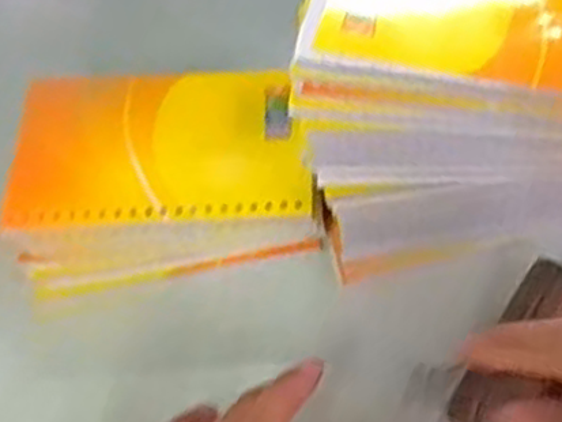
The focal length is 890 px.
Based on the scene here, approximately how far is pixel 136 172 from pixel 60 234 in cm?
4.0

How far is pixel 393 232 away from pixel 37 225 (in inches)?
5.93

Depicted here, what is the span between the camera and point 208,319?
0.431 metres

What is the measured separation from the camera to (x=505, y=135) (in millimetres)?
330

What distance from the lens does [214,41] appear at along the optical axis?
512 mm

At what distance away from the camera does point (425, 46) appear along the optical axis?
1.059 feet

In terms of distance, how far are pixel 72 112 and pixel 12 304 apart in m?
0.095

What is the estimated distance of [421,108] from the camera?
0.327 m

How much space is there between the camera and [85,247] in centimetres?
40.9

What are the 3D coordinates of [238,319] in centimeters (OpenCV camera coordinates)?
(-1.7, 4.9, 43.1)

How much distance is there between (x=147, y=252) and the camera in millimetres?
410

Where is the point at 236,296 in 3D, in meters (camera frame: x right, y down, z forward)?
(-0.018, 0.039, 0.434)

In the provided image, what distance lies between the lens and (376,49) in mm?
323

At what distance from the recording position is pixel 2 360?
442 mm

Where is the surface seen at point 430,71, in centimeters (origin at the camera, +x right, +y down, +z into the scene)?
(5.4, -5.0, 31.7)

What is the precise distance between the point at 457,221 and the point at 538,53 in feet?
0.356
